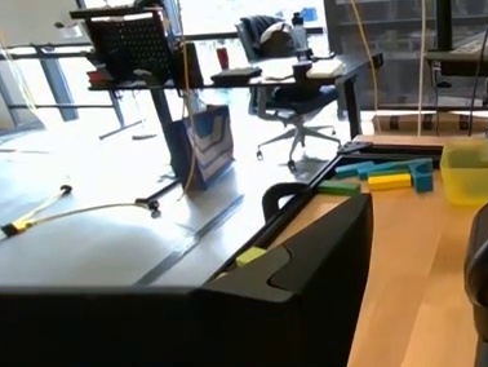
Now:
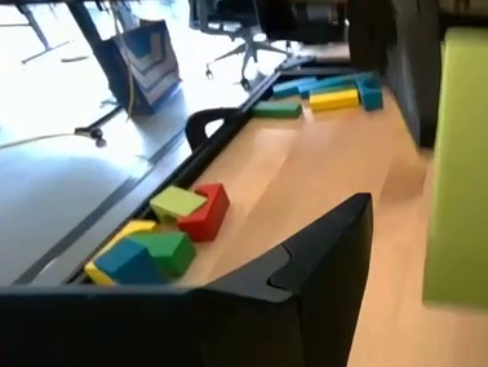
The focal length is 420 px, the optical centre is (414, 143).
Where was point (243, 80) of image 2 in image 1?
[290, 162]
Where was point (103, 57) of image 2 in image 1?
[171, 136]
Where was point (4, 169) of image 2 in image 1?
[69, 234]
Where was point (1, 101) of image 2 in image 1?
[77, 171]
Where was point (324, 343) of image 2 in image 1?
on the gripper
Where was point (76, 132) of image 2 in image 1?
[136, 203]
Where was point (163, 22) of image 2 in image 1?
[226, 107]
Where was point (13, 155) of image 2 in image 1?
[78, 221]
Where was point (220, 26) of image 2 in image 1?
[275, 112]
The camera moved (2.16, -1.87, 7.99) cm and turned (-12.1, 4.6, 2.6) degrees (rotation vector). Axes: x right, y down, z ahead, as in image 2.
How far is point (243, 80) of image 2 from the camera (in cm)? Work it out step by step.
Same point in image 1: (290, 162)
Lens distortion: small
With the camera's turn undone = (290, 162) rotated by (12.1, -4.6, -2.6) degrees = (250, 79)
Shift in x = 250 - 243 = 7 px, too small to triangulate
Depth ≈ 300.5 cm
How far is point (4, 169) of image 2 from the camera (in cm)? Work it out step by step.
Same point in image 1: (69, 234)
Lens distortion: too large to triangulate
Depth ≈ 222.1 cm
